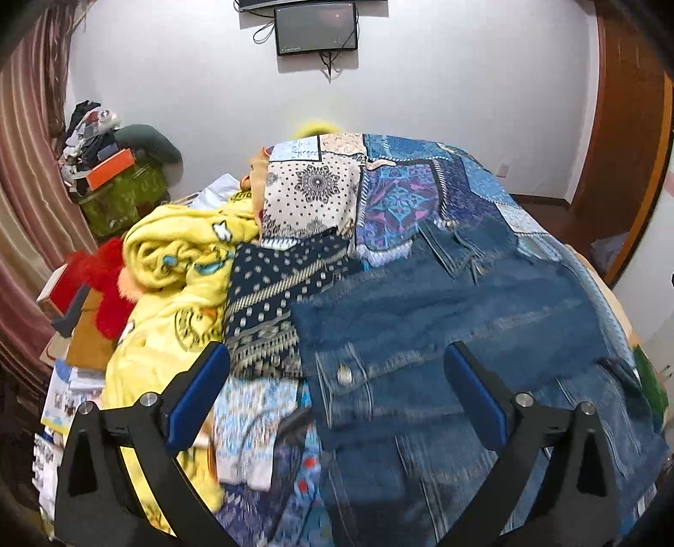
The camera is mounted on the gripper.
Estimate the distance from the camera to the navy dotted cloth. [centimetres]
39.1
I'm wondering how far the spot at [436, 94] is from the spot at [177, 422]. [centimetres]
163.6
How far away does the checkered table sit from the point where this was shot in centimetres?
no checkered table in this image
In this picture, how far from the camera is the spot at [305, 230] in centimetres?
54.3
